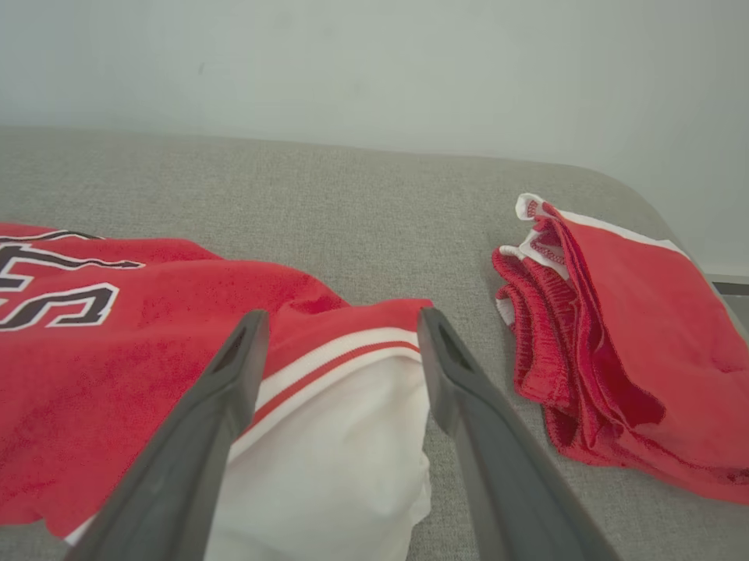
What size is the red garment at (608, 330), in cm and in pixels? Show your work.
Physical size ≈ 18.2 cm
Opposite edges: (522, 195), (716, 498)
Apparent size = sqrt((716 - 522)^2 + (498 - 195)^2) = 360 px
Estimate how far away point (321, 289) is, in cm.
19.3
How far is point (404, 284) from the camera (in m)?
0.24
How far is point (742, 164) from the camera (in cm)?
51.1
